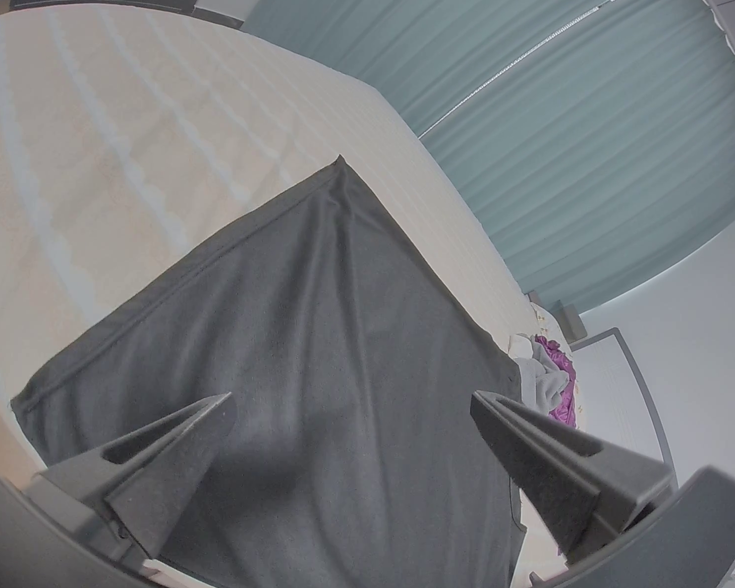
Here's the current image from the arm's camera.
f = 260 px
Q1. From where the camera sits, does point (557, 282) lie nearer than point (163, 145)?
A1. nope

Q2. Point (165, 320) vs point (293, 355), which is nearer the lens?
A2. point (165, 320)

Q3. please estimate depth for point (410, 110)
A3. around 131.8 centimeters

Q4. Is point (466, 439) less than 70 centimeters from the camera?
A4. yep

